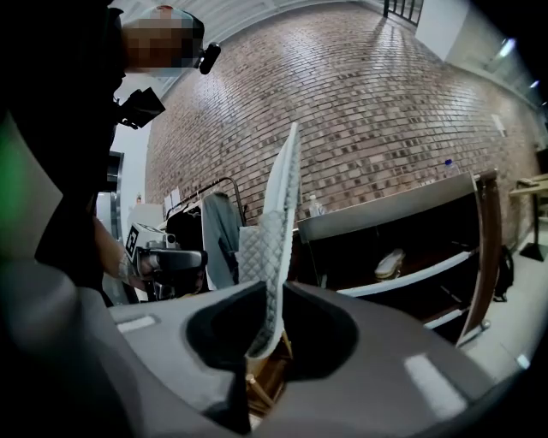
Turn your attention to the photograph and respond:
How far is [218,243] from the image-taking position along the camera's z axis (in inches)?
24.92

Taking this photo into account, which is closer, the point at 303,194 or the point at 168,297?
the point at 168,297

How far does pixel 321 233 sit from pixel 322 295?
367 mm

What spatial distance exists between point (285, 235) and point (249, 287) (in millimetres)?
50

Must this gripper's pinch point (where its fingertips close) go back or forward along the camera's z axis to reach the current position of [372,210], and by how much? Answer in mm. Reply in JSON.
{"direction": "forward", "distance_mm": 244}

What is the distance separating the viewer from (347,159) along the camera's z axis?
781 mm

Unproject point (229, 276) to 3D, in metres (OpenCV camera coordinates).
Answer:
(-0.236, 0.285, 0.592)

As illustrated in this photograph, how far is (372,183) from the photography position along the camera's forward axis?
28.79 inches

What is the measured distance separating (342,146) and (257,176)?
68.2 centimetres

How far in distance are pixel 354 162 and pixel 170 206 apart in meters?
2.113

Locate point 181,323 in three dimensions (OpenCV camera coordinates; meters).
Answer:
(-0.038, 0.042, 0.036)

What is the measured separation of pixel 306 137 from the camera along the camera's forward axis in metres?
0.869

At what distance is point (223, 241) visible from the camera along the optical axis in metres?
0.720

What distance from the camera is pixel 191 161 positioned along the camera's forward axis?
4.310ft

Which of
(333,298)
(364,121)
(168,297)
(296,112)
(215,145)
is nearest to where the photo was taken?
(333,298)

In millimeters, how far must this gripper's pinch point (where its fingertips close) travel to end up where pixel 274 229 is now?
45

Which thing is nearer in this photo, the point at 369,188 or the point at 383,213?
the point at 383,213

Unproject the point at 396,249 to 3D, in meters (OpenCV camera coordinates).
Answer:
(0.592, 0.148, 0.498)

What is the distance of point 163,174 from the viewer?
156.4 centimetres

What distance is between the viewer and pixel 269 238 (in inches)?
4.31

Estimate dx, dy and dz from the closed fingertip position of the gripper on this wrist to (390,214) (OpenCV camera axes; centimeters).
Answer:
(36.1, -6.9, 22.1)

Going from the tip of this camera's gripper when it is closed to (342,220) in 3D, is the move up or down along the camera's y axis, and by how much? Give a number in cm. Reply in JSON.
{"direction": "up", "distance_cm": 5.0}

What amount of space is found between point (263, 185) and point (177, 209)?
2.988ft

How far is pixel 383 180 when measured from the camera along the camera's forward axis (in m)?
0.704

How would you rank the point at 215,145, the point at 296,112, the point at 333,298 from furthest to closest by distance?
the point at 215,145 > the point at 296,112 > the point at 333,298

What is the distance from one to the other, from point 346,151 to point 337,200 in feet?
1.166

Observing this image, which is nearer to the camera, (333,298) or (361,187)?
(333,298)
